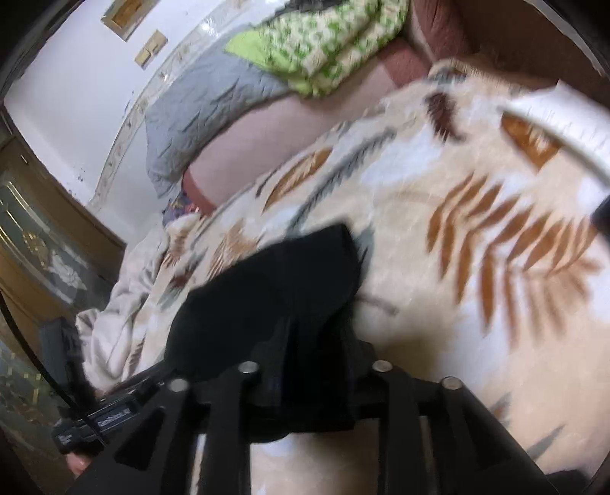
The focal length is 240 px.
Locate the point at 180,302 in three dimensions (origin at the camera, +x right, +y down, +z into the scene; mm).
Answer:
(-257, 80, 407)

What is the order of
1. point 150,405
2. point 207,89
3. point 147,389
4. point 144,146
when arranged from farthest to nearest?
point 144,146
point 207,89
point 147,389
point 150,405

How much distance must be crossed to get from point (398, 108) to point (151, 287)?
76.6 cm

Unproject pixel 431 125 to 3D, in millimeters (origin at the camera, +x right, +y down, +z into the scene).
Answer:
(159, -180, 241)

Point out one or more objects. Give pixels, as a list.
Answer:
- white wall [68,68]
- black pants [275,281]

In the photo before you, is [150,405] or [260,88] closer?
[150,405]

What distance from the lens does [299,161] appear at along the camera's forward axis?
0.456 m

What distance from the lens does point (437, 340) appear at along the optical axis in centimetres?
12.4

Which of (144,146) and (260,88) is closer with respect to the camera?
(260,88)

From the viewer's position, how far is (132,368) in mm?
376

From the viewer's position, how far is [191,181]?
0.661 meters

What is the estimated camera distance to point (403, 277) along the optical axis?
0.165m

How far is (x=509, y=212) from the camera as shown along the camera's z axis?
129mm

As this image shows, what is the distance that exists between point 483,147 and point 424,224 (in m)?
0.120

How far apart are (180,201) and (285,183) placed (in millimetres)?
515

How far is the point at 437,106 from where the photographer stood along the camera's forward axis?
0.264m

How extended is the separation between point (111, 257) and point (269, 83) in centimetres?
136.4

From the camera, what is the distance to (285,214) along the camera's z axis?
0.341m
